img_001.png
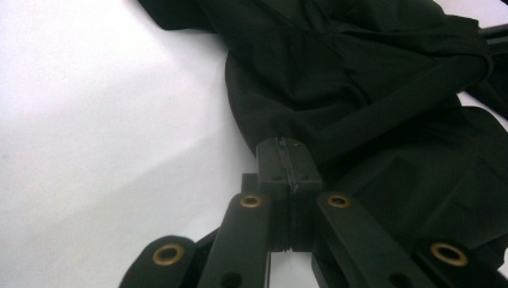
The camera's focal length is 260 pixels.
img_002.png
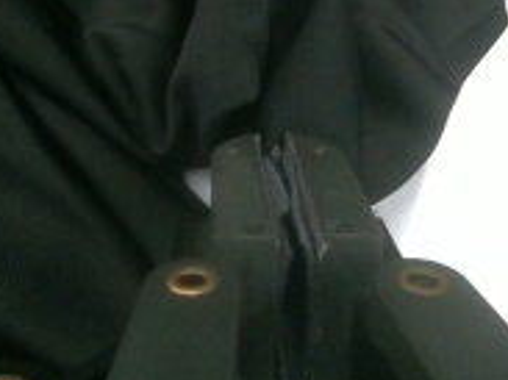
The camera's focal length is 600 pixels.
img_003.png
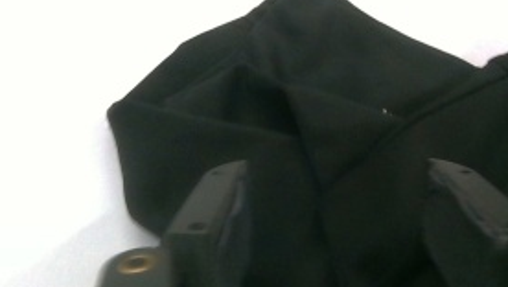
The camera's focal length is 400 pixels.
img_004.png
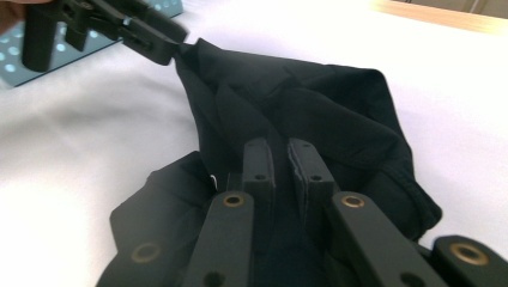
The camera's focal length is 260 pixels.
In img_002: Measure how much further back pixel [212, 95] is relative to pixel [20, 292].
35mm.
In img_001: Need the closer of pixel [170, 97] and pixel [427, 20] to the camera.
Pixel [170, 97].
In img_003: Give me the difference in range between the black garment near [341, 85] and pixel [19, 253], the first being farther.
55mm.
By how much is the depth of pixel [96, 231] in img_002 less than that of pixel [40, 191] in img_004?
104mm.
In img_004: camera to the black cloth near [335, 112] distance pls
171mm.
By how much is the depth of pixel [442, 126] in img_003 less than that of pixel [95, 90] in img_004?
126mm.
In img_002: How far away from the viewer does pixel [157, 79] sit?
132mm.
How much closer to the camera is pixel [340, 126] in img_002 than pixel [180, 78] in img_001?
31mm.
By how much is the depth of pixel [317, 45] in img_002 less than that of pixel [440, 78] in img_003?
47mm.
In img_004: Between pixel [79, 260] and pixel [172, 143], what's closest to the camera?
Pixel [79, 260].
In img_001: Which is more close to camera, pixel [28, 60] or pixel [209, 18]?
Pixel [28, 60].
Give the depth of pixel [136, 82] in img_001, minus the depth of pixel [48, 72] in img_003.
-28mm.
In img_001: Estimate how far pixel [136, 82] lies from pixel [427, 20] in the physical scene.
244mm.
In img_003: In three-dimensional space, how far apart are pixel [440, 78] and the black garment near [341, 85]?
52mm.
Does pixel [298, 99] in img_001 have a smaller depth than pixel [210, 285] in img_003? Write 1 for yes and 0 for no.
0
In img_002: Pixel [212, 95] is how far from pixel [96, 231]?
42mm.
